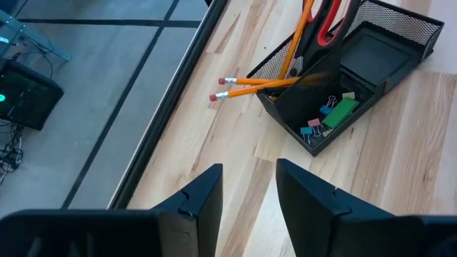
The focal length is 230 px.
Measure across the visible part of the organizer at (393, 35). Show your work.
Actual span ~ 21.3 cm
Opposite edges: (283, 127), (414, 13)
Apparent span = sqrt((414 - 283)**2 + (127 - 13)**2) = 174 px
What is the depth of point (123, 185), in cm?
40.7
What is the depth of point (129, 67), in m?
2.005
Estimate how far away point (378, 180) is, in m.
0.275
